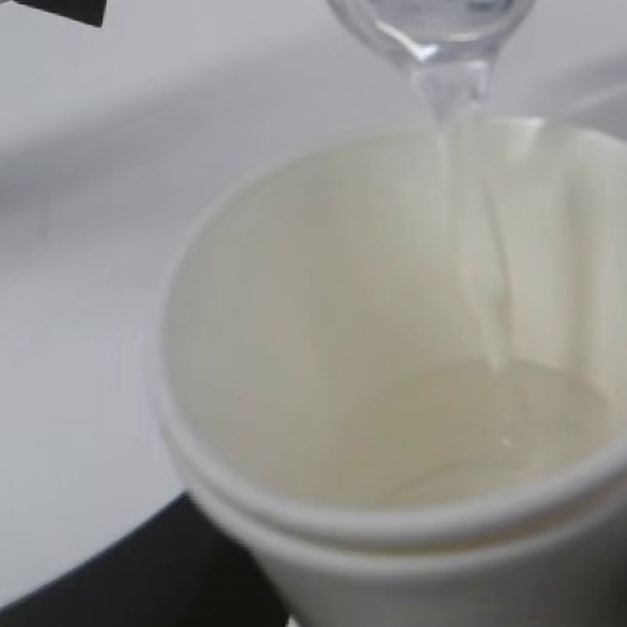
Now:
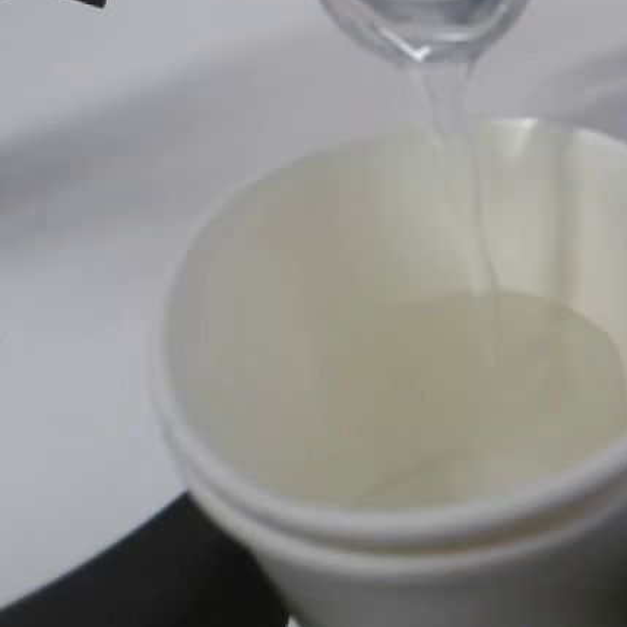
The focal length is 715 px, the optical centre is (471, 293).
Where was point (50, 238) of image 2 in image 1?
[51, 245]
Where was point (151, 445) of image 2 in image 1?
[151, 451]
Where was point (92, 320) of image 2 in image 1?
[93, 327]
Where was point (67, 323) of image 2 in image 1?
[68, 330]
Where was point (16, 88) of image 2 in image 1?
[17, 95]
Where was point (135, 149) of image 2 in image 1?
[135, 156]
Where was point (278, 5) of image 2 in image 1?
[278, 10]
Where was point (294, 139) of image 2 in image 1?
[294, 144]
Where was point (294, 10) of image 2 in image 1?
[294, 16]
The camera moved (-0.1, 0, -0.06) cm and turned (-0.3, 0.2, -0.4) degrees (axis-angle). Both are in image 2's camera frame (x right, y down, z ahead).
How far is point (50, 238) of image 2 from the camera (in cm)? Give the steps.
Same point in image 1: (51, 245)
Lens distortion: small
Corrected for the turn = (51, 245) rotated by (0.3, -0.2, 0.4) degrees = (48, 238)
Disparity in x = 48 − 50 = -2 px, too small to triangulate
Depth by eye ≈ 31.9 cm
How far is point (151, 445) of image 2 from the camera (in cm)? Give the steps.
Same point in image 1: (151, 451)
Lens distortion: small
Corrected for the turn = (151, 451) rotated by (0.3, -0.2, 0.4) degrees = (147, 445)
Disparity in x = 147 − 151 = -4 px, too small to triangulate
Depth by eye ≈ 22.8 cm
